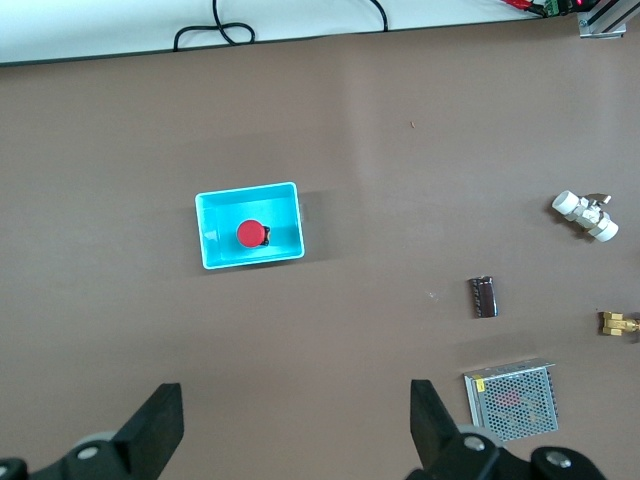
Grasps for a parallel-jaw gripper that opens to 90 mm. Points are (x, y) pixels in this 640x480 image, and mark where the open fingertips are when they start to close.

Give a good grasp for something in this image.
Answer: [[247, 254], [260, 215]]

